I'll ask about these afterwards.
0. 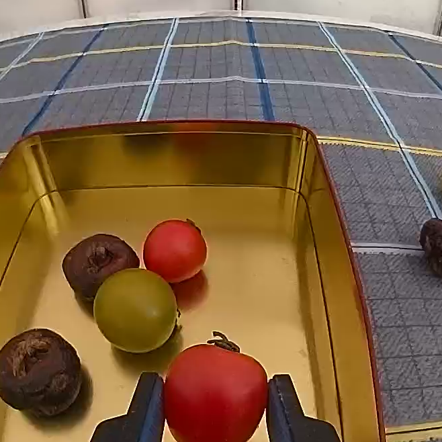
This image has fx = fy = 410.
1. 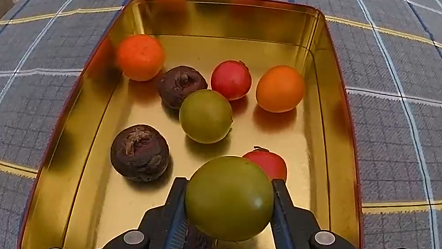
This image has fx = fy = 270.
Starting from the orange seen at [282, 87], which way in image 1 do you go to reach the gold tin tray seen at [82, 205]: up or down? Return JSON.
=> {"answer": "down"}
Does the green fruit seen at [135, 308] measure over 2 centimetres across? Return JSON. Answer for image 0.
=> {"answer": true}
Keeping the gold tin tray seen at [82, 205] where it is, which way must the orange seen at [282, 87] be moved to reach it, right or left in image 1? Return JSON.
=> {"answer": "left"}
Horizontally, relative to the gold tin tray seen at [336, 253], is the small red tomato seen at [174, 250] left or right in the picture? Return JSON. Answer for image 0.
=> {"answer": "left"}
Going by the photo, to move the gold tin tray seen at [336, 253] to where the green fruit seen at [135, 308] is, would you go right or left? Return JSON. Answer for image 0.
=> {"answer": "left"}
